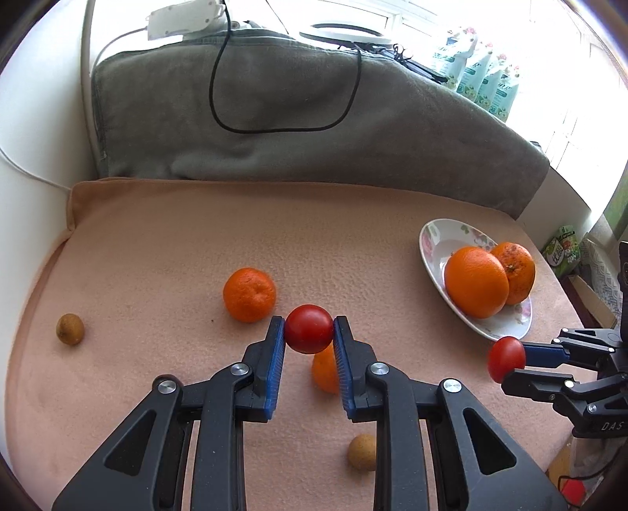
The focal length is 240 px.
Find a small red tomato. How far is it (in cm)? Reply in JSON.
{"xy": [308, 330], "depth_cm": 10.9}
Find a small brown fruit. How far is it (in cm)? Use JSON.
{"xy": [363, 447], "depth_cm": 11.0}
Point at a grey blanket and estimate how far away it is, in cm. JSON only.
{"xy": [408, 133], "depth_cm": 25.7}
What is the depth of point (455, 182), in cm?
33.8
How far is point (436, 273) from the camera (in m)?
0.233
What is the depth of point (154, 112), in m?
0.208
